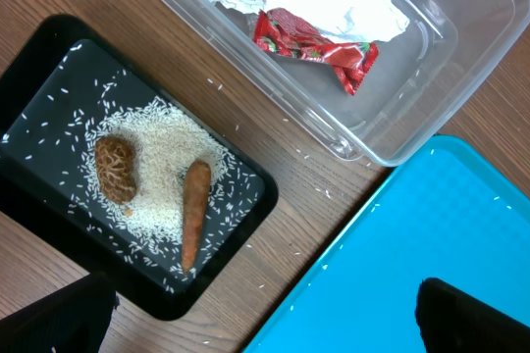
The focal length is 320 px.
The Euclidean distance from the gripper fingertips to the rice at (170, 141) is 268 mm.
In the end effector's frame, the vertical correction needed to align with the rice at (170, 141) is 41 mm down.
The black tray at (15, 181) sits 350 mm from the gripper's fingertips.
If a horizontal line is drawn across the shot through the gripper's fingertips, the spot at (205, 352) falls below it.
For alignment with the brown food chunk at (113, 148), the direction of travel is left.
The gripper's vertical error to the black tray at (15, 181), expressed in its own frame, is 76 mm down.
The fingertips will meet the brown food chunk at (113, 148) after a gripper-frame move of 148 mm to the left, 38 mm down and 218 mm forward.
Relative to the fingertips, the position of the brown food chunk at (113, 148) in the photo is higher.
